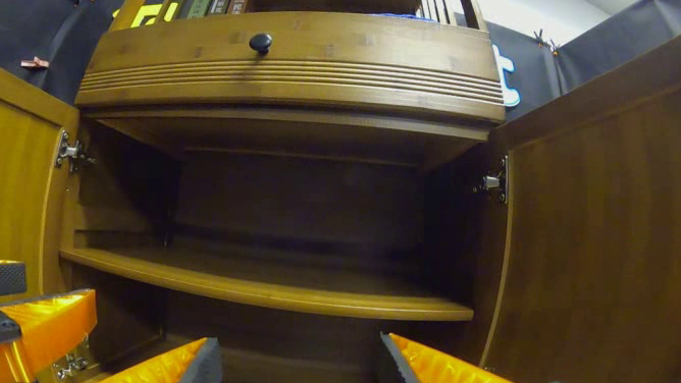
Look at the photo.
[request] which one is more distant point column 311, row 171 or point column 167, row 21
[reply] point column 311, row 171
[request] which one is more distant point column 304, row 377 or point column 510, row 1
[reply] point column 510, row 1
[request] which one is more distant point column 214, row 282 or point column 513, row 185
[reply] point column 214, row 282
[request] Camera-to-point column 133, row 346 range in cm?
[reply] 51.9 cm
